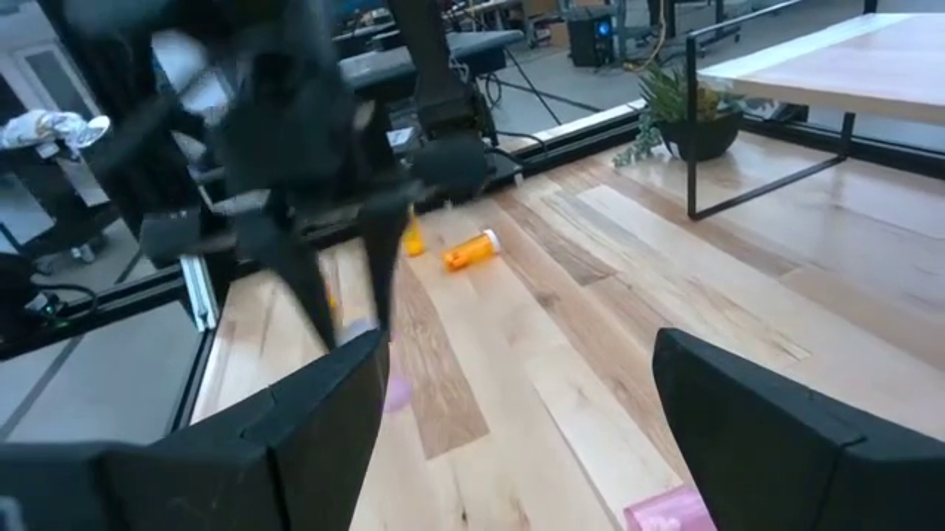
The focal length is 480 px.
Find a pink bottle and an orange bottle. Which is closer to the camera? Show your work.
Pink bottle: pixel (674, 511), depth ≈ 25.2 cm
Orange bottle: pixel (480, 248), depth ≈ 52.5 cm
Depths: 25.2 < 52.5
Closer to the camera: pink bottle
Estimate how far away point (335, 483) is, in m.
0.077
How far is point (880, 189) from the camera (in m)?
0.467
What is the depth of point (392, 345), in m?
0.437
